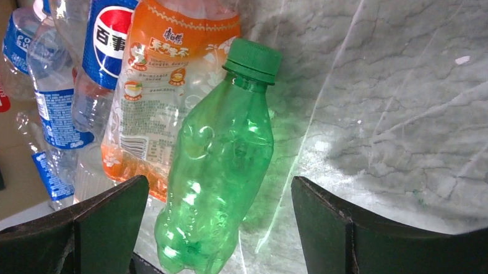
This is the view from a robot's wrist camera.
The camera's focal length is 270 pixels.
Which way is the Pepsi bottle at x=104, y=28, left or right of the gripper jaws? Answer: Left.
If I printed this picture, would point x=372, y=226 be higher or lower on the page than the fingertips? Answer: Lower.
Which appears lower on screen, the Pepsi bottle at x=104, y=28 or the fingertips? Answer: The fingertips.
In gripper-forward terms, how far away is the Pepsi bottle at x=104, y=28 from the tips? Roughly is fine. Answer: 94 millimeters.
